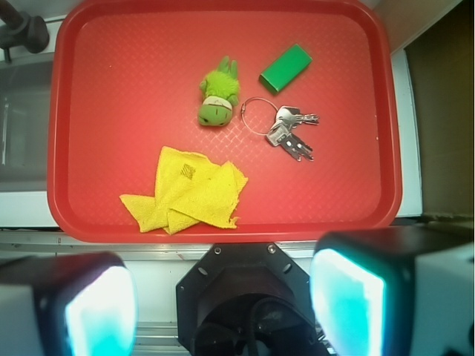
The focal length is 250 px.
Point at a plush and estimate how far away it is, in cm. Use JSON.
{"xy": [218, 101], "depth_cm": 26.3}
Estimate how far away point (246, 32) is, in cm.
29.9
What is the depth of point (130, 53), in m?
0.294
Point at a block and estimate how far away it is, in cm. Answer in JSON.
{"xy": [285, 68], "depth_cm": 28.7}
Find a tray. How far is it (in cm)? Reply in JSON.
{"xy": [104, 112], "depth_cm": 29.0}
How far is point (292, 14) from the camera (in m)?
0.302
